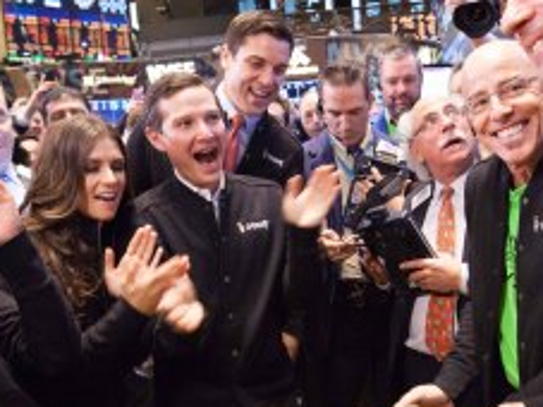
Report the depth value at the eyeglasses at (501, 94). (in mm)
The depth is 1425 millimetres.
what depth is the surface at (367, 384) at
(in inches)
The surface at (367, 384) sits about 84 inches away.
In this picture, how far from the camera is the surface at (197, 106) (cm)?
That's 169 centimetres.
